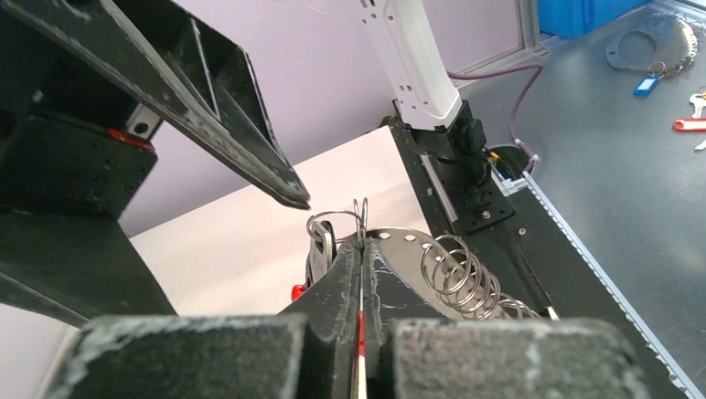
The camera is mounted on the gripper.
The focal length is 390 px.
Please tell me the depth of the point at (482, 164) as seen from the camera. A rough figure will do.
=> 55 centimetres
Report the depth value at the point at (206, 142). A rough figure will do.
=> 12 centimetres
Which is closer: the point at (101, 341), the point at (517, 82)?
=> the point at (101, 341)
Estimate the distance from the camera to the blue bin located at (590, 2). A rough figure will do.
=> 68 centimetres
Please estimate how far the blue bin located at (590, 2) lies from the point at (701, 182). A rough figure will do.
=> 41 centimetres
At what distance from the camera does the point at (252, 15) appear? A rough figure will do.
=> 70 centimetres
Give me the range from the camera to the point at (701, 182). A rough figure will do.
=> 44 centimetres
